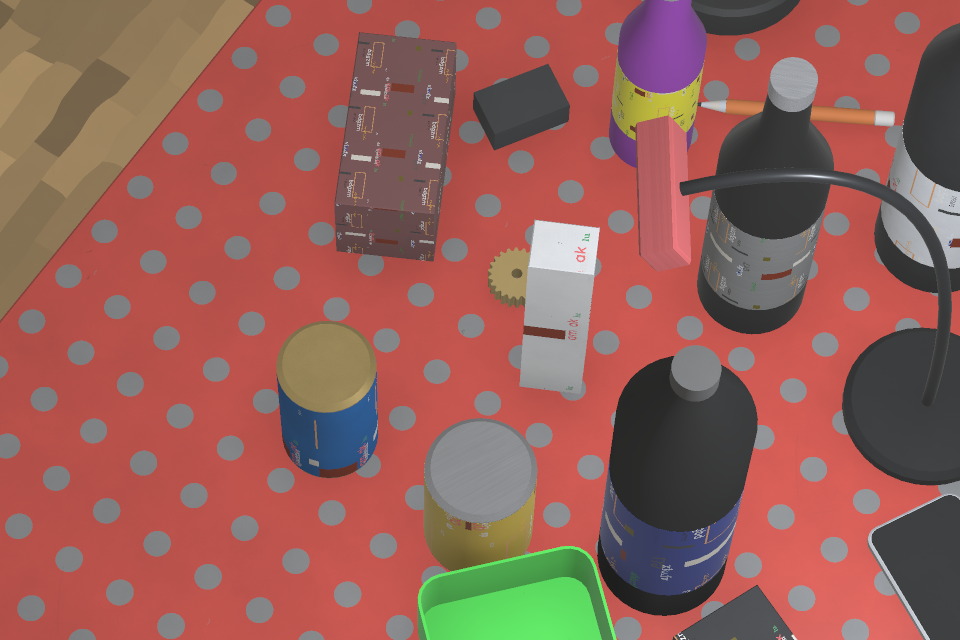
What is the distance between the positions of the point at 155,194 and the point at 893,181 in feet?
1.716

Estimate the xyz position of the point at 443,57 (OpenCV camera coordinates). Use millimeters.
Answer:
(-26, -184, 2381)

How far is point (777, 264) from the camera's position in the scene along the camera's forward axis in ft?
7.474

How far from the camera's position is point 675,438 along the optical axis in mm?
2058

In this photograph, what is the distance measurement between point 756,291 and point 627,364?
11.2 cm

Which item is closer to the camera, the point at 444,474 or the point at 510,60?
the point at 444,474

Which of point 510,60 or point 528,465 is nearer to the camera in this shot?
point 528,465

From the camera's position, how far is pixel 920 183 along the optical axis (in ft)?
7.451

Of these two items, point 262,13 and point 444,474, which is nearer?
point 444,474

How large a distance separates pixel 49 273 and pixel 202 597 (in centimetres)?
26.8

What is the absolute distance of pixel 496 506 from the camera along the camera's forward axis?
220.2 cm

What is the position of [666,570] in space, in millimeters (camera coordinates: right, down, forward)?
(122, 163, 2211)

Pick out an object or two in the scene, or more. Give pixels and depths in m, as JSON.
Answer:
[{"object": "bottle", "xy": [766, 218], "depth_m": 2.216}, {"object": "box", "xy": [395, 147], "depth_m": 2.350}]

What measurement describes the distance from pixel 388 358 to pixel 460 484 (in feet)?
0.604

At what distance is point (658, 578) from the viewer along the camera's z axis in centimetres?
222.6

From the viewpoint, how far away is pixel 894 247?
7.772 ft

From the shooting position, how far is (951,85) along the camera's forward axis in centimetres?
217.4

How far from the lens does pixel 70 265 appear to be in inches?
94.15
